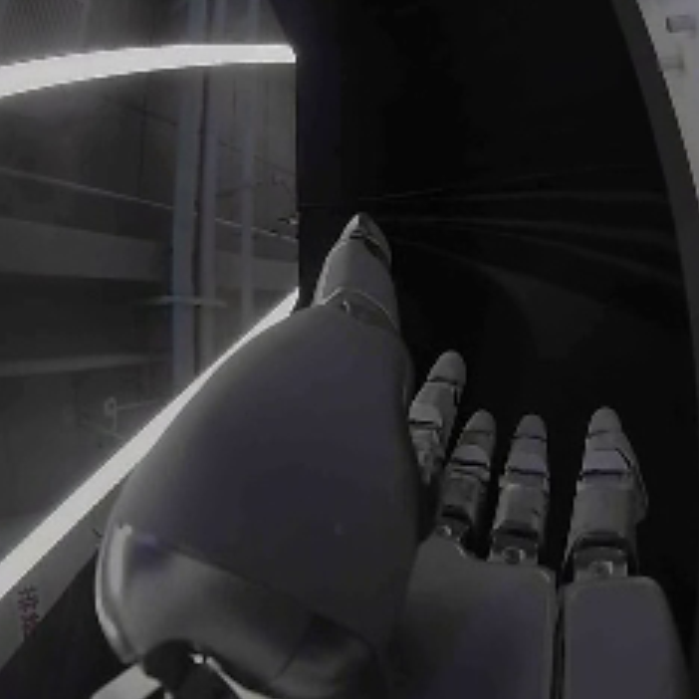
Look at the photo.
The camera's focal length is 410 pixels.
Which is closer: the spot at pixel 46,207, the spot at pixel 159,368?
[A] the spot at pixel 46,207 [B] the spot at pixel 159,368
-> A
Give me the range from the camera to the spot at pixel 180,350.
[A] 0.46 meters [B] 2.05 meters [C] 0.98 meters
-> B
What's the depth of the spot at pixel 43,144 in this frame?
[A] 2.38 meters [B] 1.66 meters
-> B
In this picture, how far from the camera is the spot at pixel 73,117?
[A] 1.77 meters [B] 3.34 meters [C] 6.28 meters
-> A
Need depth of the spot at pixel 40,494 from the camera.
[A] 1.06 meters [B] 0.62 meters [C] 1.80 meters
-> C
